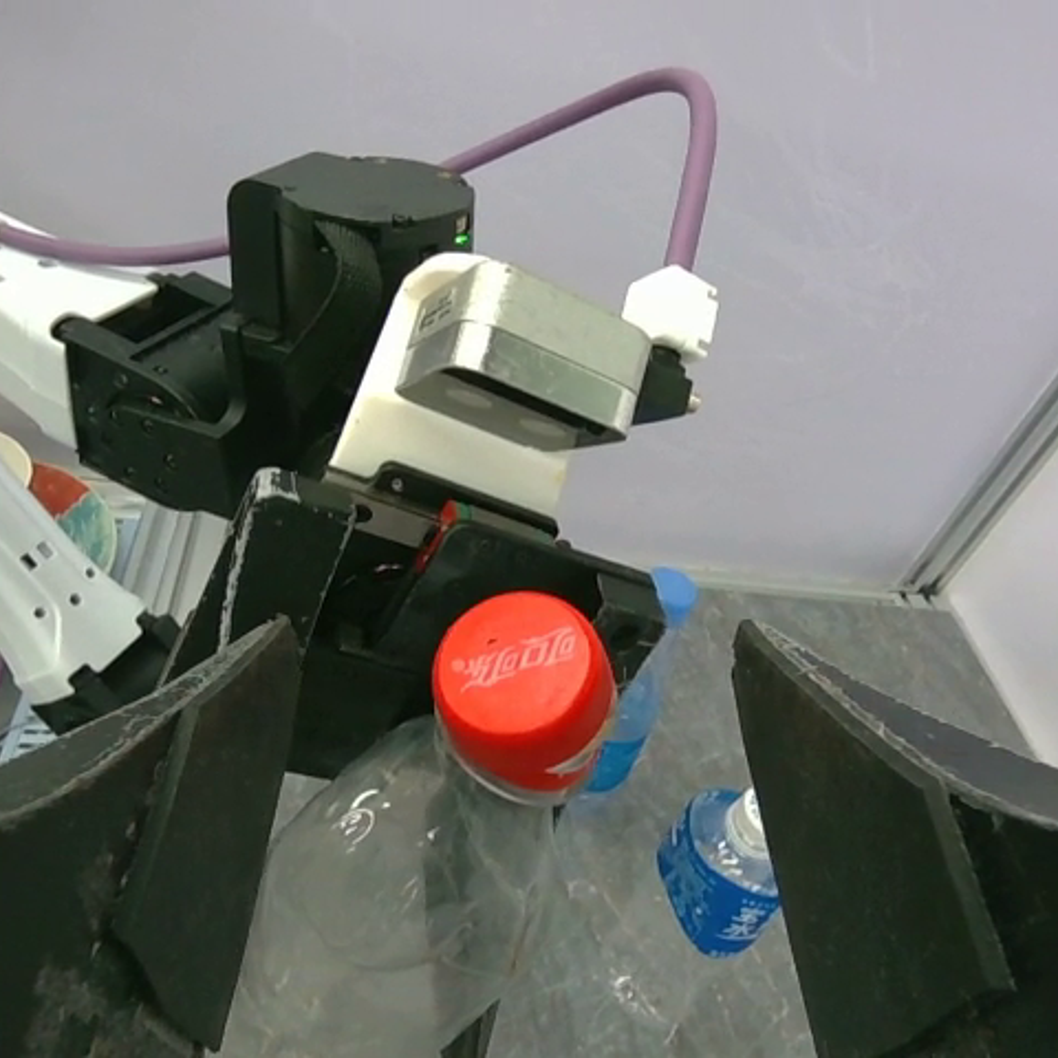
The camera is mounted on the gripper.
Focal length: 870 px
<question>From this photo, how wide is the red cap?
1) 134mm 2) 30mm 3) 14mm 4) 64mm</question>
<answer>2</answer>
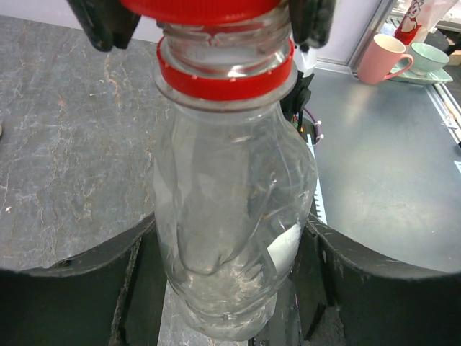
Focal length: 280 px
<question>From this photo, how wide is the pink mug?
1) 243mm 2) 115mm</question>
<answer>2</answer>
